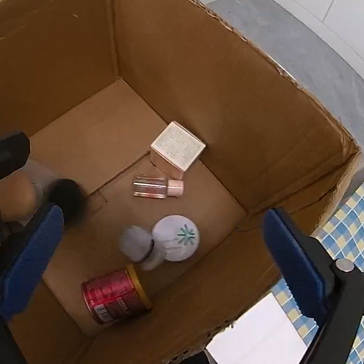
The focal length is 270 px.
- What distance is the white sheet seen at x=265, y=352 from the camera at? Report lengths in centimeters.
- approximately 26.3 centimeters
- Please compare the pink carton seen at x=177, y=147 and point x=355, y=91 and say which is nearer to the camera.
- the pink carton seen at x=177, y=147
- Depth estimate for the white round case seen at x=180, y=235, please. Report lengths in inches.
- approximately 12.5 inches
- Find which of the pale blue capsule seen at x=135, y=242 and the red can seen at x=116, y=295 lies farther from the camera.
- the pale blue capsule
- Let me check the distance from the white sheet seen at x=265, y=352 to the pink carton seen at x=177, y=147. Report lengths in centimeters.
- approximately 26.9 centimeters
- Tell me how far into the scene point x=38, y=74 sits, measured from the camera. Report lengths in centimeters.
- approximately 27.2 centimeters
